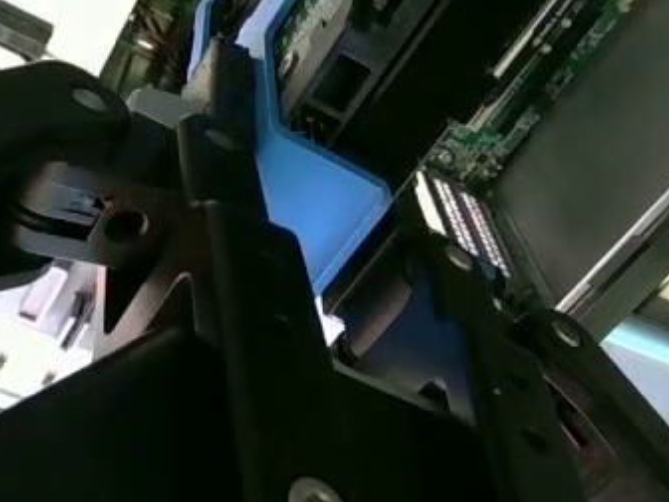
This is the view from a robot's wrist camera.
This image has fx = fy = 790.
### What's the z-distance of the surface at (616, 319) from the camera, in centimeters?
~37.9 cm

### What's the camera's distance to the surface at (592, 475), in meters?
~0.112 m

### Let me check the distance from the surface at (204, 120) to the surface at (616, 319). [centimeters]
~30.7 cm

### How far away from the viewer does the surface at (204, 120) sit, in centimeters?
~11.4 cm

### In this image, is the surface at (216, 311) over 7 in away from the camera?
nope

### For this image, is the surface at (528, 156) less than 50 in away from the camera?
yep

